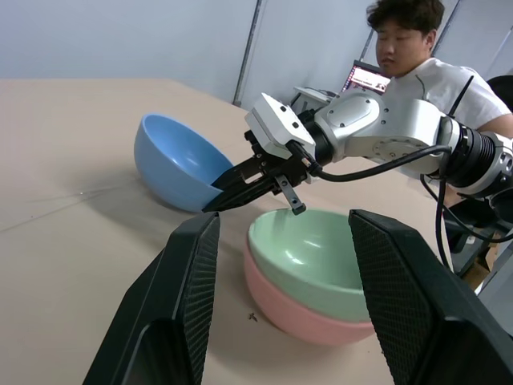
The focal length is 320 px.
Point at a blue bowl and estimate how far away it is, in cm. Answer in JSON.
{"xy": [163, 156], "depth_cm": 29.0}
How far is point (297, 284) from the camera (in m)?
0.200
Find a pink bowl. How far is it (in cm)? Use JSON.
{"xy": [317, 329], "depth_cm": 21.2}
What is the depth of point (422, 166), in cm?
30.8
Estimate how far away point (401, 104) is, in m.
0.293
